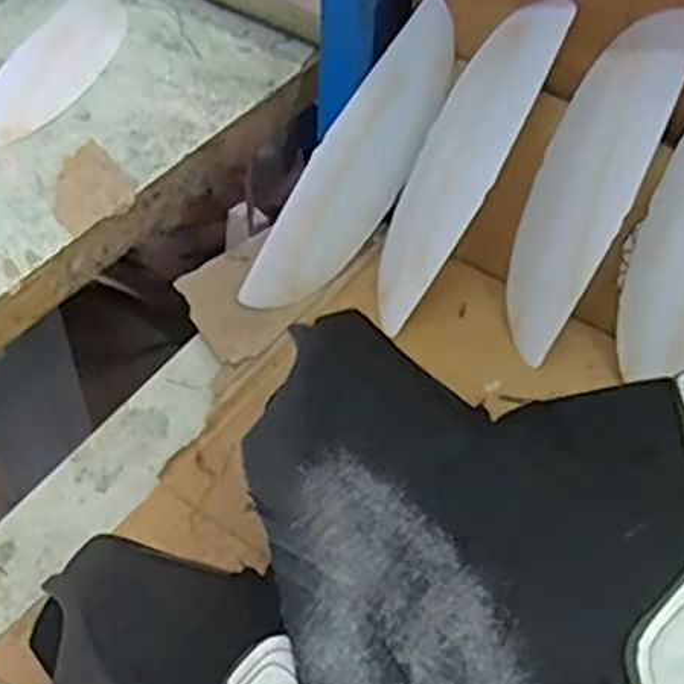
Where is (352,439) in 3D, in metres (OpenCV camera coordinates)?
(0.004, 0.041, 0.392)

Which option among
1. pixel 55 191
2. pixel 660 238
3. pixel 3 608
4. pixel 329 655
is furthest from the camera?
pixel 55 191

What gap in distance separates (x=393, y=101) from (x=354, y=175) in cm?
5.3

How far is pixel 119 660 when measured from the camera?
40.5 centimetres

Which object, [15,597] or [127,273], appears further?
[127,273]

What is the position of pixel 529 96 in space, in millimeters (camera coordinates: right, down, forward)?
(108, -142, 545)

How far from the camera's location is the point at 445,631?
34.0cm

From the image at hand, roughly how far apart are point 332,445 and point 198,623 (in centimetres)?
10.3

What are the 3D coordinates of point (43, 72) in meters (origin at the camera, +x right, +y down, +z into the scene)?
(-0.222, -0.201, 0.702)

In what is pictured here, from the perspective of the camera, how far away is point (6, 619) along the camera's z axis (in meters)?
0.485

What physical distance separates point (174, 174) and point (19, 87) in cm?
14.8

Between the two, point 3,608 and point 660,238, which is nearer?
point 3,608

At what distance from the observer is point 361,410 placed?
0.401 m

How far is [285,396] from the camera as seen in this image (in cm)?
41.3

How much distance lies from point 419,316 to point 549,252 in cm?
9.3

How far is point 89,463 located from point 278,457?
0.201 meters

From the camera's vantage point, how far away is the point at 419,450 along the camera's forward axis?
389 mm

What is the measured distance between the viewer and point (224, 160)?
0.682m

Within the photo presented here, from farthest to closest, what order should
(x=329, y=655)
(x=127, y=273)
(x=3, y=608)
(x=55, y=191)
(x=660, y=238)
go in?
(x=127, y=273)
(x=55, y=191)
(x=660, y=238)
(x=3, y=608)
(x=329, y=655)

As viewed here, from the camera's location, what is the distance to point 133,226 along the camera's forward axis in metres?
0.628

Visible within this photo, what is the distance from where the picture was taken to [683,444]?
376 mm

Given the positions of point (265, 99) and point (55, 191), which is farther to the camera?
point (265, 99)
